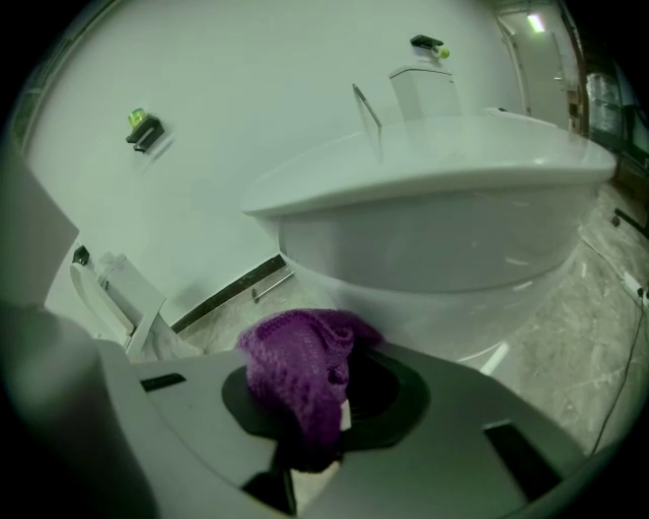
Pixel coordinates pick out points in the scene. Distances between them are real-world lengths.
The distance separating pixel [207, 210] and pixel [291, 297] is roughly 0.655 m.
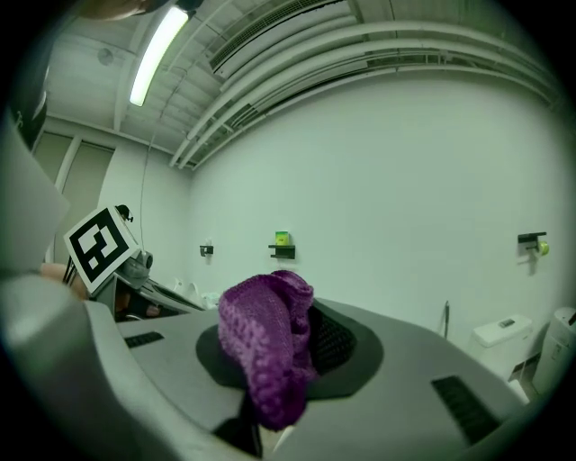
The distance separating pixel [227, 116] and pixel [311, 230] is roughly 1.594 m.
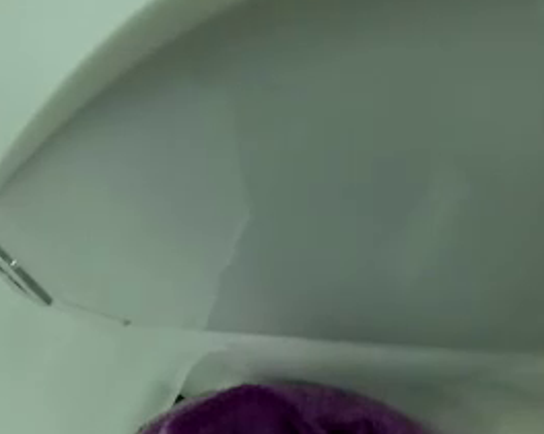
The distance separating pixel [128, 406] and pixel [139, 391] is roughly 0.031 m.
